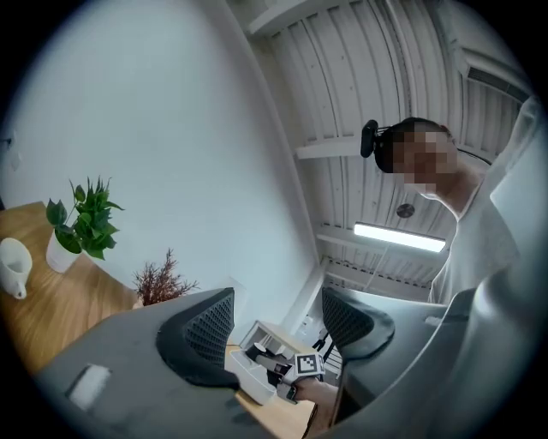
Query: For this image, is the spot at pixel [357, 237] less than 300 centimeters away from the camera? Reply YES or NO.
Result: YES
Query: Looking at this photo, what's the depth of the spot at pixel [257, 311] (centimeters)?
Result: 173.7 centimeters
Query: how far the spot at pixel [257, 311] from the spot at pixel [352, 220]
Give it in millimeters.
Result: 2246 millimeters
